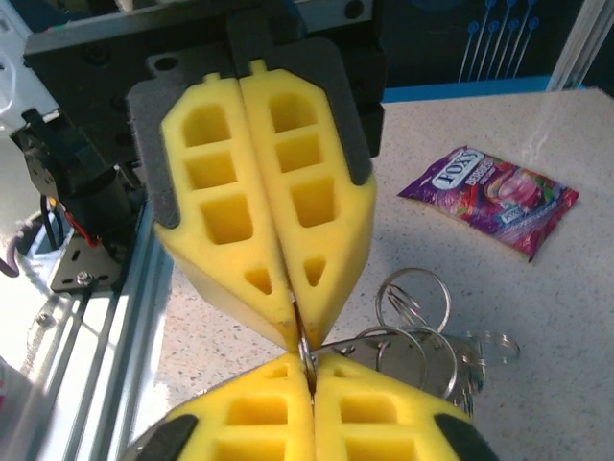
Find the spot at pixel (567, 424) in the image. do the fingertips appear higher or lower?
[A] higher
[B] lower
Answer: A
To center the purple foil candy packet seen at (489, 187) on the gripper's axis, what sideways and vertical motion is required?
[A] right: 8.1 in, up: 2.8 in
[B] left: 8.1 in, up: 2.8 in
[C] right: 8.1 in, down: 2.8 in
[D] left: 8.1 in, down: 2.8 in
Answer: C
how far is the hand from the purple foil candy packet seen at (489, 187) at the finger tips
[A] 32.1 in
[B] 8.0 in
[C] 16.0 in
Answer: C
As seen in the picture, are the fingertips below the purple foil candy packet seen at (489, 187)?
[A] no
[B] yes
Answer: B
